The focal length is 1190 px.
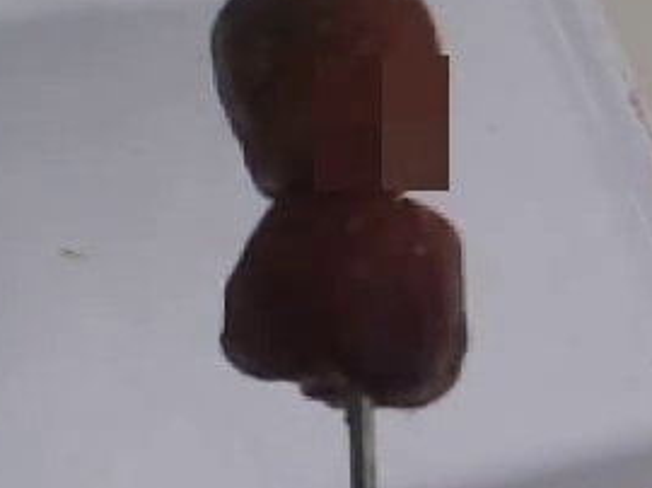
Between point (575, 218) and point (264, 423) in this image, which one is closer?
point (264, 423)

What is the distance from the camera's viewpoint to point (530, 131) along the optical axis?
32.6 cm

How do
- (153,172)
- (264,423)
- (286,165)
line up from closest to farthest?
(286,165)
(264,423)
(153,172)

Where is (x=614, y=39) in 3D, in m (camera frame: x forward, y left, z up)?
(0.342, -0.083, 0.058)

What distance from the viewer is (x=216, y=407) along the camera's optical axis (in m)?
0.279

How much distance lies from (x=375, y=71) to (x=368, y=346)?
23mm

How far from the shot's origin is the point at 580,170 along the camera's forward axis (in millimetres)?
321

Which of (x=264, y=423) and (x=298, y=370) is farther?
(x=264, y=423)

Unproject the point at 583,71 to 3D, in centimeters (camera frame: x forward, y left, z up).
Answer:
(33.7, -7.3, 4.9)

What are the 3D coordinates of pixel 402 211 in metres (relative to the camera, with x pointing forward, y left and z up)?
(0.101, -0.006, 0.003)

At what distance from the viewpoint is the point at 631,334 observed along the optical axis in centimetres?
29.9

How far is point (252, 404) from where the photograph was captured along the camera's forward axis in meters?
0.280

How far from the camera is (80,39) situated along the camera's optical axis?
0.325 meters

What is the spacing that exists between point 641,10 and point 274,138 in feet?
0.907

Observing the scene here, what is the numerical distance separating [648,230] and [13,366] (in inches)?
6.49

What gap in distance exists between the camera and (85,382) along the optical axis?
0.278m

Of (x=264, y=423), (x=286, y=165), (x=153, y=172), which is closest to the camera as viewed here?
(x=286, y=165)

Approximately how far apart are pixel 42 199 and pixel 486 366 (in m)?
0.118

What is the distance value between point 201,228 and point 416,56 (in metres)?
0.204

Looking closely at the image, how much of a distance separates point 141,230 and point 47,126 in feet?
0.129

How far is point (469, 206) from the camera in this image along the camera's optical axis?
312mm

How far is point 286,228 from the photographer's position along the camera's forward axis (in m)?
0.102
